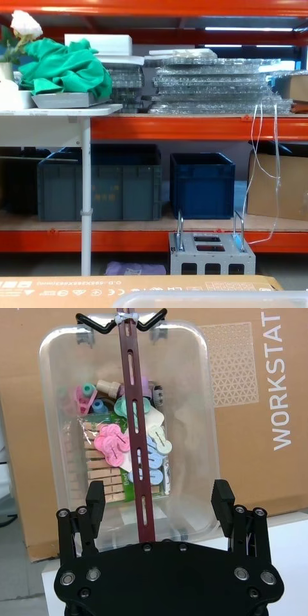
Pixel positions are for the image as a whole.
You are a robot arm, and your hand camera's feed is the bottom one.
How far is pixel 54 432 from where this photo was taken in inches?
10.41

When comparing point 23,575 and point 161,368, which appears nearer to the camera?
point 161,368

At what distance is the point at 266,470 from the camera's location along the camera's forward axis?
0.494 meters

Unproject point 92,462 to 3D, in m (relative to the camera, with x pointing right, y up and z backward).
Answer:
(-0.094, -0.001, -0.382)

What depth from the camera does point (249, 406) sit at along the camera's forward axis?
0.479 m

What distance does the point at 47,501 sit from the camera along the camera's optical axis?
0.421 m

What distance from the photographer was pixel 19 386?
0.399 m

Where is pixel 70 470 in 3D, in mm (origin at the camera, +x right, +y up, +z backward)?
(-99, -10, -294)

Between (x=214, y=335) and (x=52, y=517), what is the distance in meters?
0.431

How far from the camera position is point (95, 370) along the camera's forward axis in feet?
1.349

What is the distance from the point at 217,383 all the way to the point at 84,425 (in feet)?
0.823

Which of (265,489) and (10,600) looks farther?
(10,600)

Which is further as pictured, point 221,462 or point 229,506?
point 221,462

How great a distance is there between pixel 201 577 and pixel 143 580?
25mm

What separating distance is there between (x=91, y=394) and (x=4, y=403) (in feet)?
0.479

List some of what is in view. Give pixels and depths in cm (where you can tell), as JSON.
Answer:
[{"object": "rod", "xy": [137, 436]}, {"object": "basket", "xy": [209, 436], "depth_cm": 30.2}]

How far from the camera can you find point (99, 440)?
0.378 metres

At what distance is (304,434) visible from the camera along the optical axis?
1.657 feet
